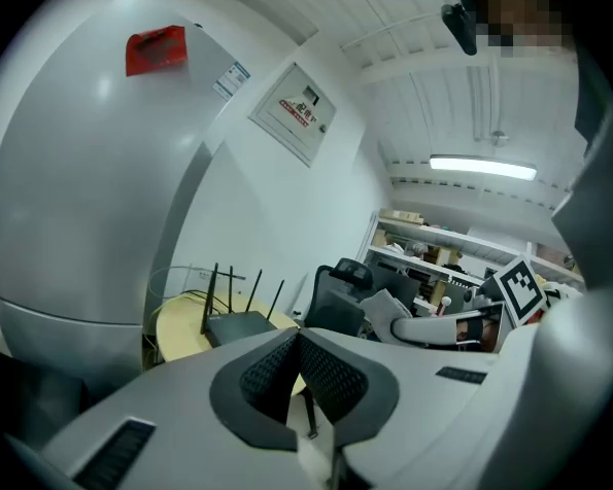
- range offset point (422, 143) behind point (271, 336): 1.58 m
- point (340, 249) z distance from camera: 1.83 m
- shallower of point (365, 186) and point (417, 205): point (365, 186)
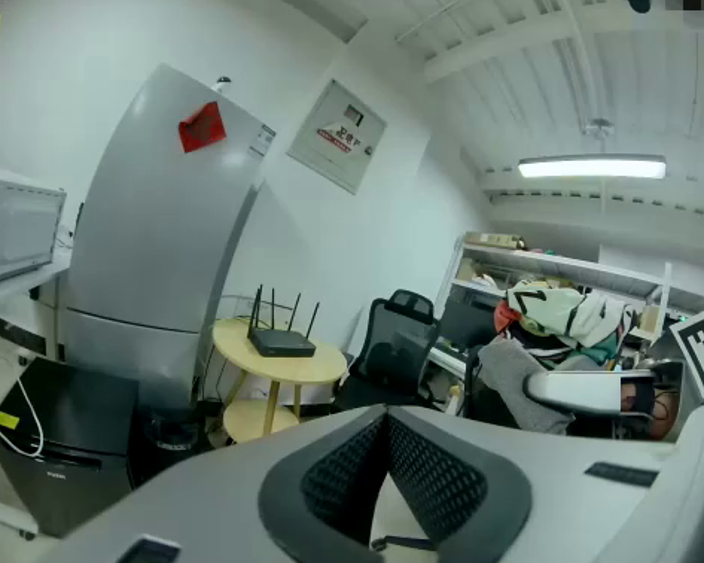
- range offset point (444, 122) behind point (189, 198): 1.29 m
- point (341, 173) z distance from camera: 1.33 m
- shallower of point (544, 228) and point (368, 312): point (368, 312)
